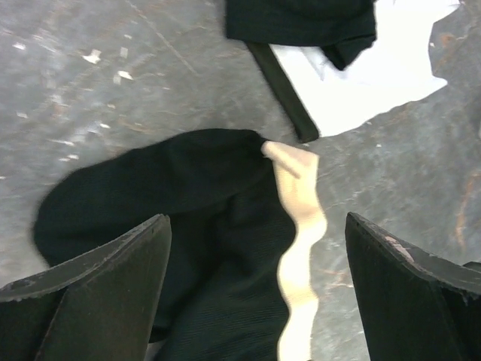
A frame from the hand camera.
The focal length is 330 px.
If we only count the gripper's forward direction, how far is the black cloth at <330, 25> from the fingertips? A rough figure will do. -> 18 centimeters along the approach axis.
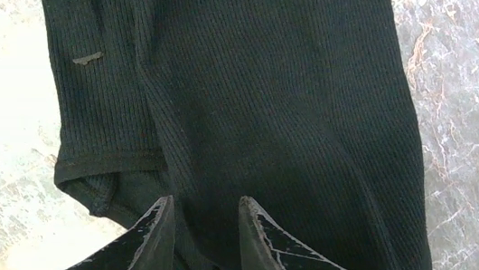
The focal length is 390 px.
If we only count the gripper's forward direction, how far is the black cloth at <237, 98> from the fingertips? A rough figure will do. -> 4 centimeters along the approach axis.
